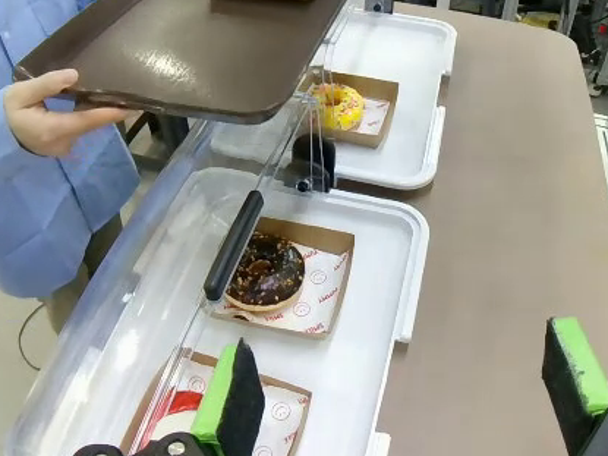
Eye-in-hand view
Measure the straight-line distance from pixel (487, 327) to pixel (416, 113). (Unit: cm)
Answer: 41.3 cm.
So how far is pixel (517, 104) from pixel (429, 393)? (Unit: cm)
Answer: 63.0 cm.
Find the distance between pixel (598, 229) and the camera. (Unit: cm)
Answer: 71.2 cm.
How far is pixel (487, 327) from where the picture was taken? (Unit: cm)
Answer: 58.3 cm.
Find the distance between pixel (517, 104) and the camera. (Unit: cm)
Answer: 92.2 cm.
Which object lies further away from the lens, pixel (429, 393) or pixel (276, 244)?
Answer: Pixel (276, 244).
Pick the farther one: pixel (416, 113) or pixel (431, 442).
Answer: Pixel (416, 113).
